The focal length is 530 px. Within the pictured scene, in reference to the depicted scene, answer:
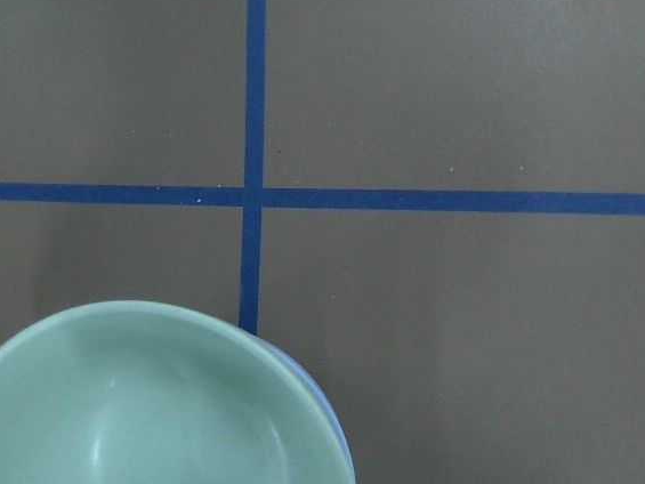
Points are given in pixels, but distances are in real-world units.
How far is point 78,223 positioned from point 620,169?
277 millimetres

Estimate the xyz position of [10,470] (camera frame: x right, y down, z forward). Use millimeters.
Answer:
(-114, 84, 188)

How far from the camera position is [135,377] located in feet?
0.68

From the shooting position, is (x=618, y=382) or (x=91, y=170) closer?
(x=618, y=382)

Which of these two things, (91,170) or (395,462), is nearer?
(395,462)

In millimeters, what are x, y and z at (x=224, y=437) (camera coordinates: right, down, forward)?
(-40, 80, 214)

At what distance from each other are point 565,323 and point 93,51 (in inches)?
11.14

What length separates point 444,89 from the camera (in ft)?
0.86

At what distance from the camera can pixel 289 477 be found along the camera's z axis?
0.21m

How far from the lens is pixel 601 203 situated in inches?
9.91

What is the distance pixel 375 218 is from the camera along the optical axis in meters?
0.27

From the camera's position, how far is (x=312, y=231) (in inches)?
10.58

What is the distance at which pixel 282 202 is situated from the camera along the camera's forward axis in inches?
10.68

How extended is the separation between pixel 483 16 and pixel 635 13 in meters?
0.07

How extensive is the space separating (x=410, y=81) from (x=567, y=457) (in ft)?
0.64

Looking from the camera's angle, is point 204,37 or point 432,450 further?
point 204,37

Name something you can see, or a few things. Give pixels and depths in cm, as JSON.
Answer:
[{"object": "green bowl", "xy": [138, 418], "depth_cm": 20.8}]

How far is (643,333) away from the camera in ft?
0.81
